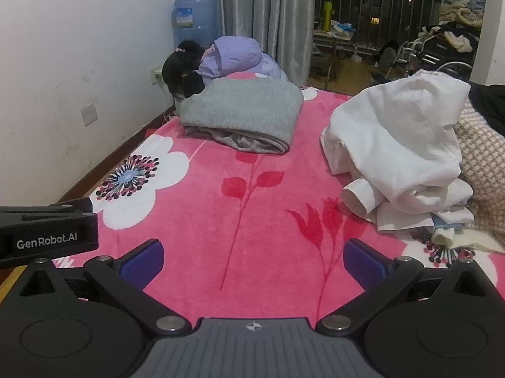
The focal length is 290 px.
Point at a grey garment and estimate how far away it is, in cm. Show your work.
Position in the image: (244, 114)
Edge pixels: (179, 106), (296, 119)
Size in the image = √((296 - 179)² + (119 - 106)²) = 118 px
True size ≈ 25.0 cm
Depth = focal length × true size / size in the image = 290 × 25.0 / 118 = 61.4 cm
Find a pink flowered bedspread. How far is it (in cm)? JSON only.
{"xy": [253, 231], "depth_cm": 39.6}
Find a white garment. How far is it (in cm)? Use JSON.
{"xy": [392, 135], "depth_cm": 44.8}
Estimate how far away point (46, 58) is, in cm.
80.1
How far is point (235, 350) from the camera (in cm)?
4.8
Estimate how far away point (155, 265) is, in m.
0.115
